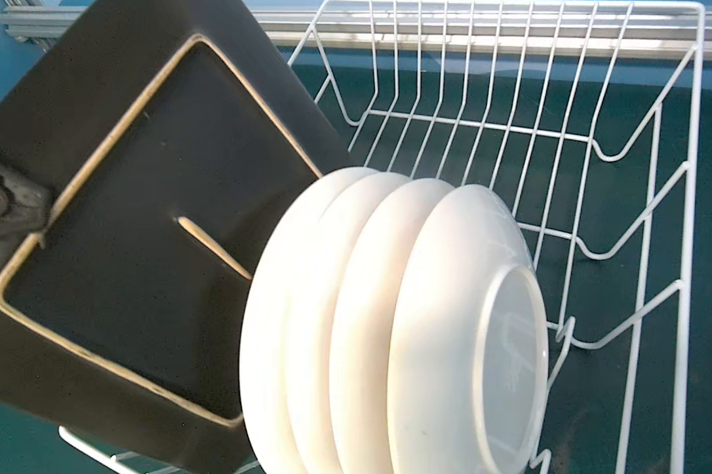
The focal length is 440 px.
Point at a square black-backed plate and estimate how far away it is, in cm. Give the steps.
Location: (134, 263)
Endpoints: (18, 407), (290, 71)
Span in pixels = sqrt((290 - 18)^2 + (407 - 71)^2) = 432 px
Actual span: about 20.3 cm
Depth = focal length * actual span / span in pixels = 440 * 20.3 / 432 = 20.7 cm
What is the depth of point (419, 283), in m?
0.20
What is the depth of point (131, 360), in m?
0.20
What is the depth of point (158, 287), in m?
0.20
